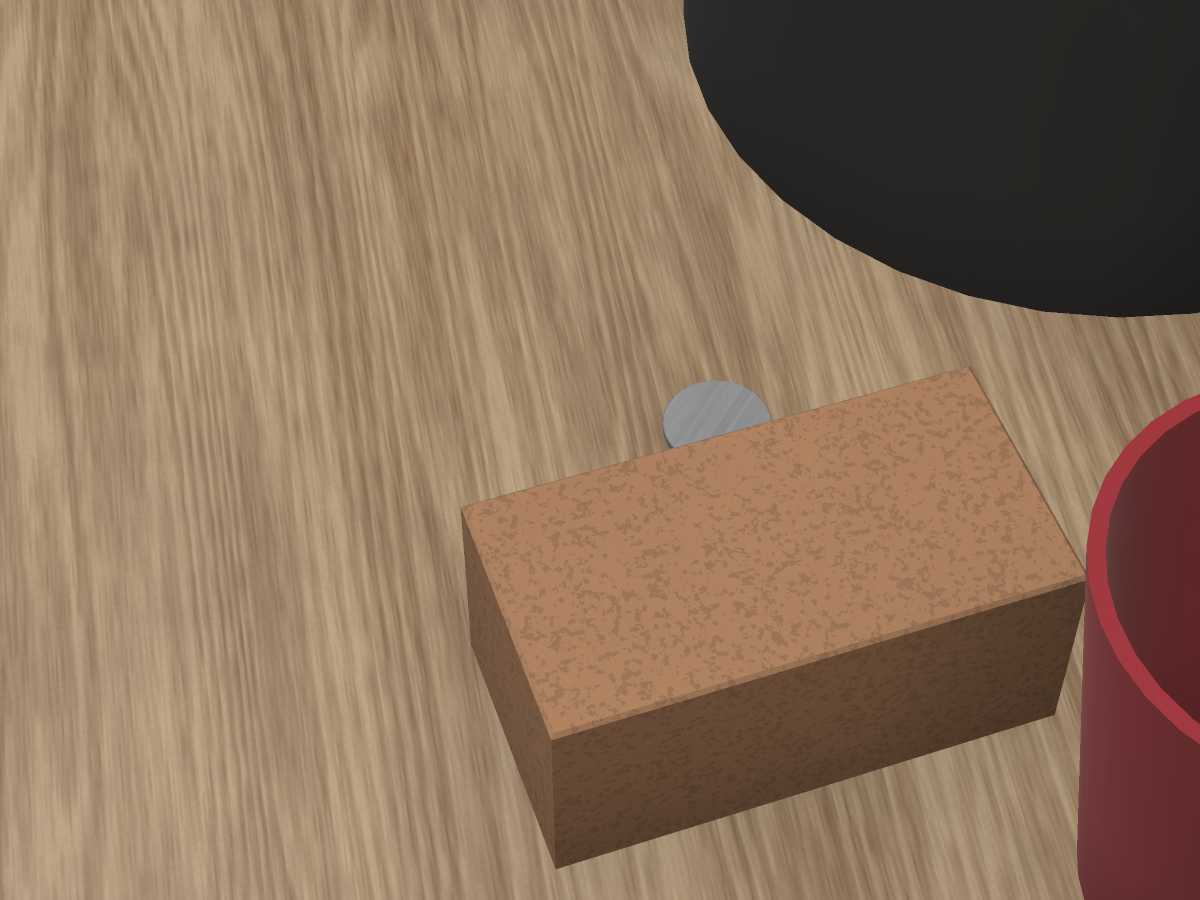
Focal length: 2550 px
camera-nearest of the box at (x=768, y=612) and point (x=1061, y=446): The box at (x=768, y=612).
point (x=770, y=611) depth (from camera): 18.2 in.
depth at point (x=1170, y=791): 16.0 in.
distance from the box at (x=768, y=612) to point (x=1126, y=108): 5.3 in.
